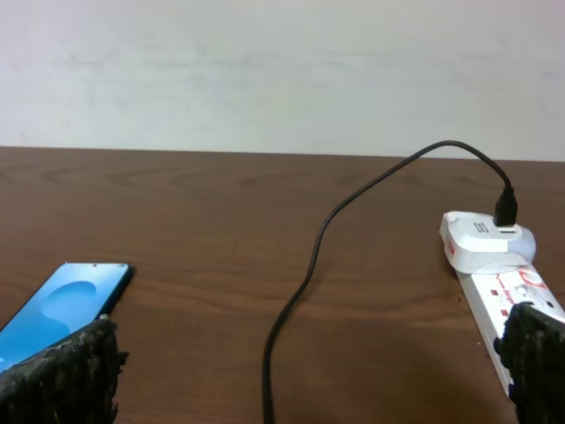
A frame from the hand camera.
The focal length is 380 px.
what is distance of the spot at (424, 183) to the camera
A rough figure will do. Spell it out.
Twenty-one inches
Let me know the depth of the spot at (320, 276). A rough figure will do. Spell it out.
Fifteen inches
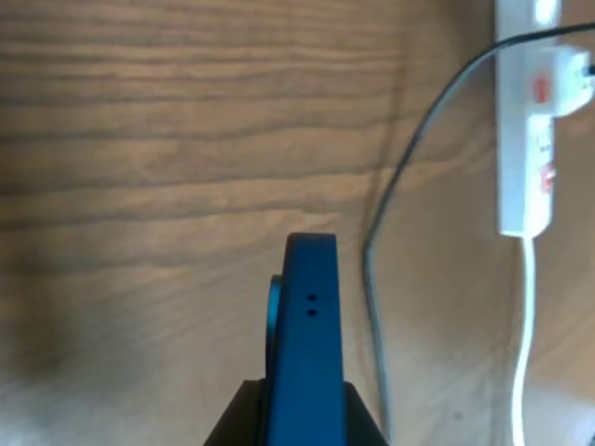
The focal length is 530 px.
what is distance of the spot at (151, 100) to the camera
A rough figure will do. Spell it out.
Eight inches
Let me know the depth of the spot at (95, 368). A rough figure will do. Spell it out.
Eight inches
